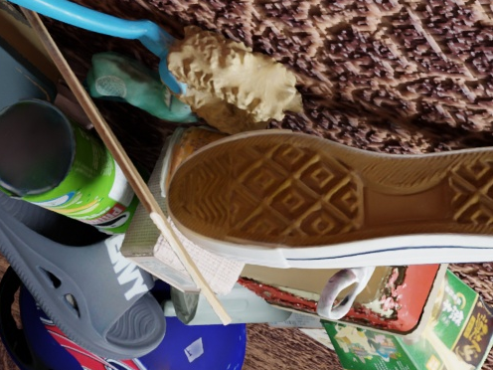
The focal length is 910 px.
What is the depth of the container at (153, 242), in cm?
74.6
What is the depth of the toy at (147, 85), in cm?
65.2
